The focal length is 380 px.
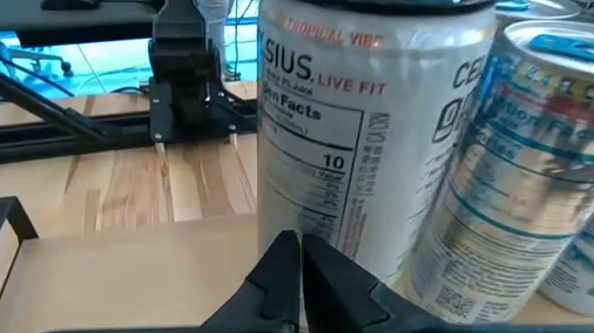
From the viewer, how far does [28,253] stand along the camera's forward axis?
207 mm

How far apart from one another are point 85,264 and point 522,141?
216 millimetres

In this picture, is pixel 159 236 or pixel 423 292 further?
pixel 159 236

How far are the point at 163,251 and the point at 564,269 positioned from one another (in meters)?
0.210

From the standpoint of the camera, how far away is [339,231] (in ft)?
0.357

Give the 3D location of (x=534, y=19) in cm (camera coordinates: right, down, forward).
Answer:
(8.6, -5.3, 14.5)

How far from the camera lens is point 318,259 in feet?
0.277

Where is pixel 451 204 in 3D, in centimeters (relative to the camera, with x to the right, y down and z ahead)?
(6.3, 1.6, 16.0)

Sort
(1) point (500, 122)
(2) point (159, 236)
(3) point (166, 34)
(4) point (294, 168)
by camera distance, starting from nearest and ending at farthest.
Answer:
(4) point (294, 168), (1) point (500, 122), (2) point (159, 236), (3) point (166, 34)

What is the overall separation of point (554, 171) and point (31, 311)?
0.233 metres

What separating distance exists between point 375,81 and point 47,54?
3.207 m

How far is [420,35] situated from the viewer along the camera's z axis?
8.1cm

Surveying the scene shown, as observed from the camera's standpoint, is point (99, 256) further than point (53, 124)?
No

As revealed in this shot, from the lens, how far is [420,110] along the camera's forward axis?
93mm

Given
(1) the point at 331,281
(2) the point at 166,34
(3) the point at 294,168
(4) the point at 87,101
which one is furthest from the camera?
(4) the point at 87,101

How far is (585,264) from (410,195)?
12.9cm

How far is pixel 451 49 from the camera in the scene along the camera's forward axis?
85mm

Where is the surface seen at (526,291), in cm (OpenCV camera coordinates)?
(9.4, 5.1, 15.9)

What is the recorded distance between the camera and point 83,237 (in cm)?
22.0

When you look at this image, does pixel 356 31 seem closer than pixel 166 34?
Yes

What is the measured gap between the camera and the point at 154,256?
0.700ft

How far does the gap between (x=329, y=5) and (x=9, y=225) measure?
208mm

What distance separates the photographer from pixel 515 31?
0.450 ft
